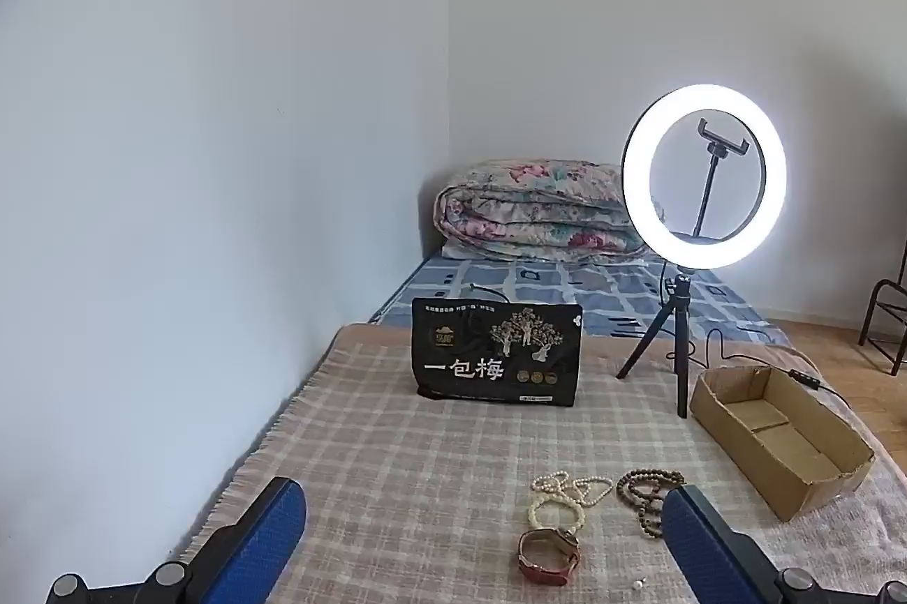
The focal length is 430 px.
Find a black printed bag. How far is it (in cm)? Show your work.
Pixel: (471, 348)
Endpoints: (412, 347), (579, 355)
Apparent size = √((579 - 412)² + (355 - 347)²) = 167 px
Real size ≈ 23.3 cm
Distance = focal length × real size / apparent size = 430 × 23.3 / 167 = 60.0 cm
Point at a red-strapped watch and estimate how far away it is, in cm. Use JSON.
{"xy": [561, 540], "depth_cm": 38.3}
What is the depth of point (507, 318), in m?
0.58
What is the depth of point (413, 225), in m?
1.25
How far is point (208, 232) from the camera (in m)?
0.41
